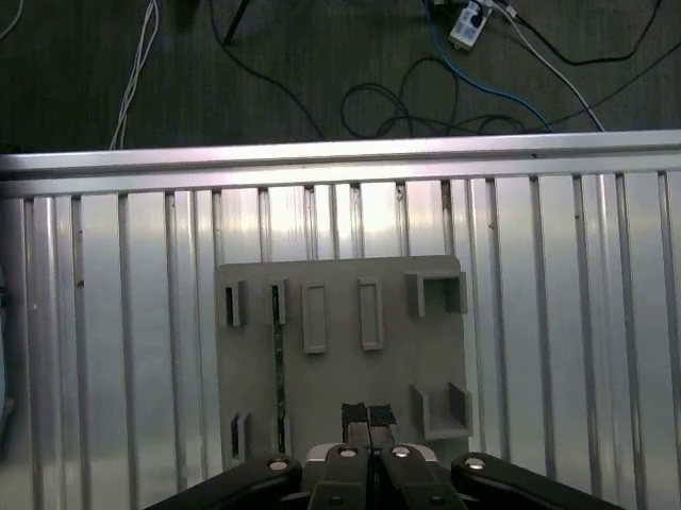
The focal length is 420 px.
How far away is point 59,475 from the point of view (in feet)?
1.137

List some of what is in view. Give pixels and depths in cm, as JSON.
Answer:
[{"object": "ram", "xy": [279, 372], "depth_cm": 33.4}, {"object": "gray fixture plate", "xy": [341, 372], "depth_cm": 35.1}]

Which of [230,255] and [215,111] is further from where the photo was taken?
[215,111]

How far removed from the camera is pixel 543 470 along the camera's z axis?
361 mm

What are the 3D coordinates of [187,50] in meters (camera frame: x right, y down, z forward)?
(-0.433, -0.605, 1.198)

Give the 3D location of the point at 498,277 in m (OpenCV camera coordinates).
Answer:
(0.141, 0.015, 0.371)

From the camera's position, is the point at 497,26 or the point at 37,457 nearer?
the point at 37,457

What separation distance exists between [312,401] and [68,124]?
4.004 ft

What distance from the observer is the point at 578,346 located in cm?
36.8

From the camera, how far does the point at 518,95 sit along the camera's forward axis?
123.5 cm

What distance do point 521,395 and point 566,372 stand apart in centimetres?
4.5

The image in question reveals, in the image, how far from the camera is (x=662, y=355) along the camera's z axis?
0.369 m

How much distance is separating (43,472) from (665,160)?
0.601 m

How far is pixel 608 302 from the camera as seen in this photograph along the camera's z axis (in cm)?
37.1

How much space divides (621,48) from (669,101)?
0.217 metres

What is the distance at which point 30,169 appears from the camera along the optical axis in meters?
0.353

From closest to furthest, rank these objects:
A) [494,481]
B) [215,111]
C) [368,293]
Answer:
[494,481] < [368,293] < [215,111]

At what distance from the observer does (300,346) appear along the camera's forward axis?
350mm
